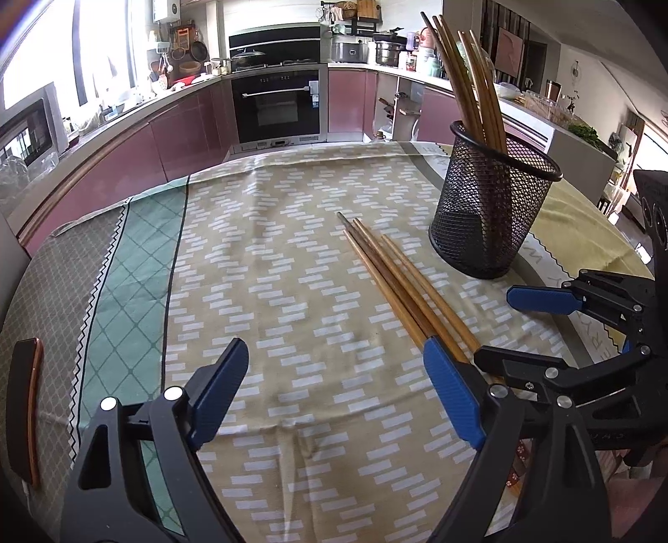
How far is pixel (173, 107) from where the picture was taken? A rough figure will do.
850 mm.
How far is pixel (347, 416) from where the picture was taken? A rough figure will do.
114 mm.
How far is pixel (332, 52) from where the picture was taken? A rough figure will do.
1811 mm.
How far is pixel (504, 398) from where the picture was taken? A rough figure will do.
62 mm.
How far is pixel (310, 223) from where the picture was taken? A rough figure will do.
214 mm.
